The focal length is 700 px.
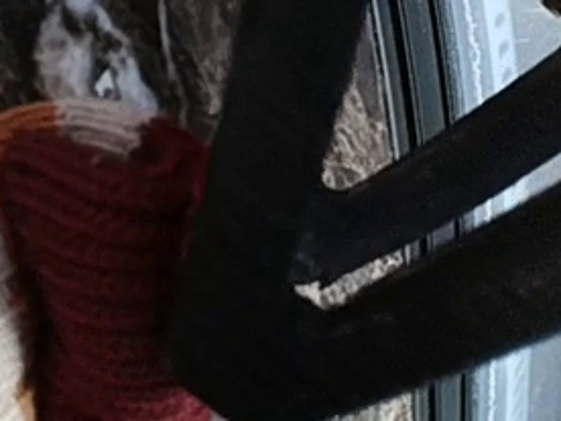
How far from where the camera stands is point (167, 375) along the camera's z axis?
0.250ft

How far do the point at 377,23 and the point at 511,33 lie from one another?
126 millimetres

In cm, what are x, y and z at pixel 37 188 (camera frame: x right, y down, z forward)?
(-2.5, -0.2, 7.0)

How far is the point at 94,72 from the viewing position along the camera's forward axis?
0.307 ft

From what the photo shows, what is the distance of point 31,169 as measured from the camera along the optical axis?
70mm

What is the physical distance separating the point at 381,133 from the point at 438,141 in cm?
7.0

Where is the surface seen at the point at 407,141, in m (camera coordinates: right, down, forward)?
(0.035, -0.018, 0.187)

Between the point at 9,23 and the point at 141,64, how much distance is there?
2.4cm

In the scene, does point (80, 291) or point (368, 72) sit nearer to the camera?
point (80, 291)

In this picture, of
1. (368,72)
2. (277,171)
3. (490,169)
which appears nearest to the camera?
(277,171)

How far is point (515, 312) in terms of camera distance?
0.06 metres

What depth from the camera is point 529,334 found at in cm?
5.9

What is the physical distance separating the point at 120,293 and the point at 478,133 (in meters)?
0.06

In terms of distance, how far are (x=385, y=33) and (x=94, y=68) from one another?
0.326 ft

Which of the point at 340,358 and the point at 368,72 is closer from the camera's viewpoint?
the point at 340,358

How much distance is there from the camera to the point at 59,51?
8.8cm

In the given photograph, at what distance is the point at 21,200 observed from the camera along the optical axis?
7.0cm

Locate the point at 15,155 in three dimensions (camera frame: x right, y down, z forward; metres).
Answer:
(-0.028, -0.006, 0.071)

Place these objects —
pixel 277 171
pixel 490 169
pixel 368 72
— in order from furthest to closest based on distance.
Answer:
pixel 368 72 → pixel 490 169 → pixel 277 171

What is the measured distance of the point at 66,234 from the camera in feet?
0.23

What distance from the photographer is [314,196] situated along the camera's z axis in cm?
5.9

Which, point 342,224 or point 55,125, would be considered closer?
point 55,125
